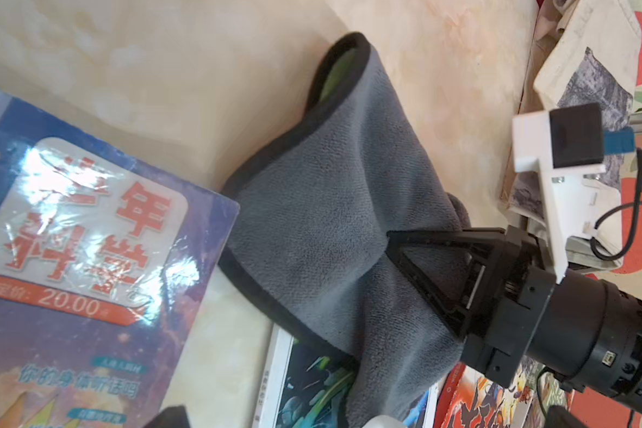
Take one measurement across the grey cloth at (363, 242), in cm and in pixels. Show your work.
Real size ≈ 16.9 cm
Opposite edges: (280, 137), (457, 361)
Size in the image = √((457 - 280)² + (361 - 137)²) = 285 px
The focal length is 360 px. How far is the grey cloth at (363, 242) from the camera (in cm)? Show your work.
Distance = focal length · real size / size in the image = 360 · 16.9 / 285 = 21.3 cm
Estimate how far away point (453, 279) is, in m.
0.232
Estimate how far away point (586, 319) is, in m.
0.190
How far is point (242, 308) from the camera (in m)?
0.196
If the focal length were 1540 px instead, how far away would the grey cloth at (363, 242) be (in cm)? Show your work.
Distance = focal length · real size / size in the image = 1540 · 16.9 / 285 = 91.3 cm
